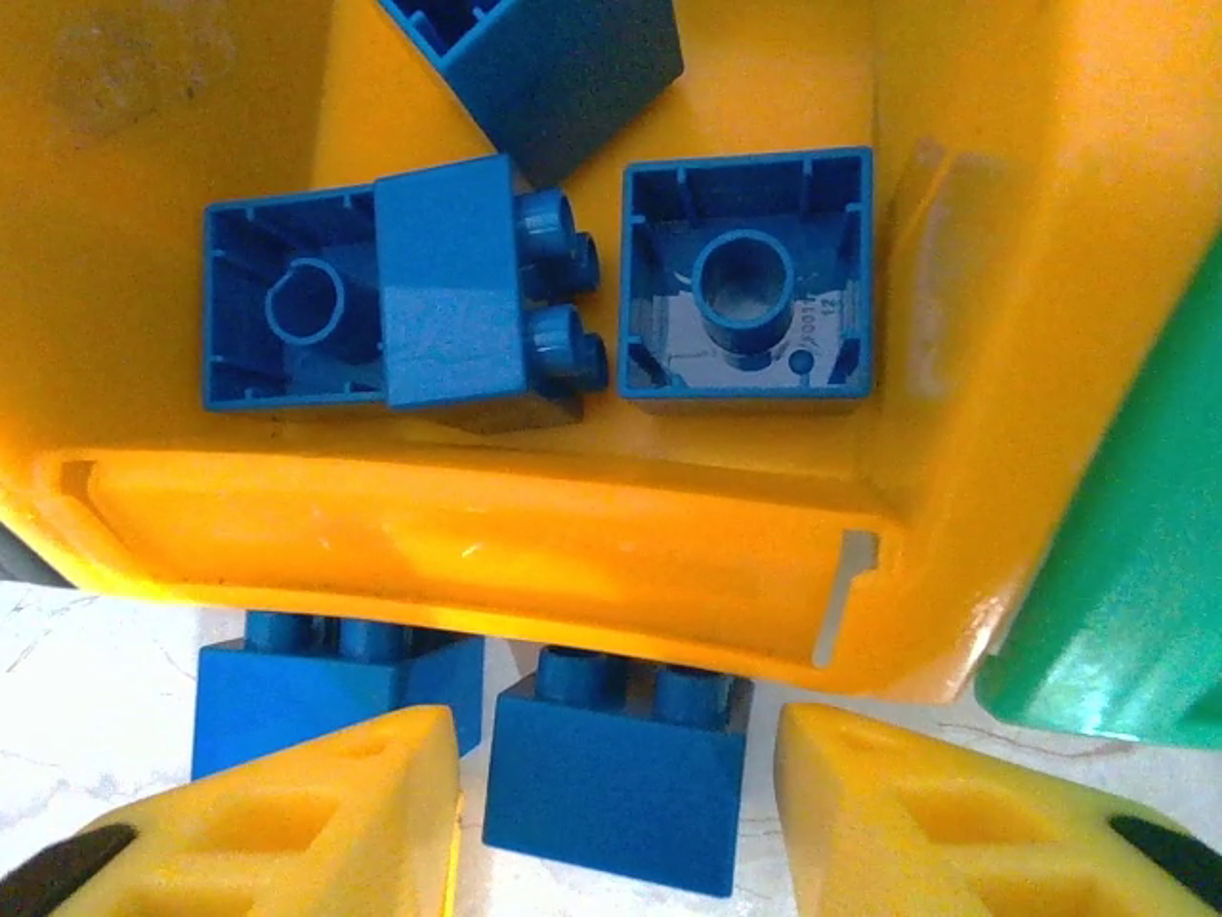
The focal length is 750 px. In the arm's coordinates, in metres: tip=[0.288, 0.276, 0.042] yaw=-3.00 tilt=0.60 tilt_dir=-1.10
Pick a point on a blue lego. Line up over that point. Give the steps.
Blue lego: pixel (615, 774)
Spot straight below the gripper: (614, 744)
Error right in the picture ~ 0.000 m
Error up in the picture ~ -0.004 m
Picture right, in the arm's axes = (cos(yaw), sin(yaw)) = (cos(-3.00), sin(-3.00)) = (-0.990, -0.141)
Picture up, in the arm's axes = (-sin(yaw), cos(yaw)) = (0.141, -0.990)
Move = error right * picture right + error up * picture up = 0.000 * (-0.990, -0.141) + (-0.004) * (0.141, -0.990) = (-0.001, 0.004) m
Goal = tip + move = (0.288, 0.276) + (-0.001, 0.004) = (0.287, 0.280) m
Length of the move = sqrt((-0.001)**2 + 0.004**2) = 0.004 m
Already lined up (within 0.02 m)? 0.004 < 0.02, so yes
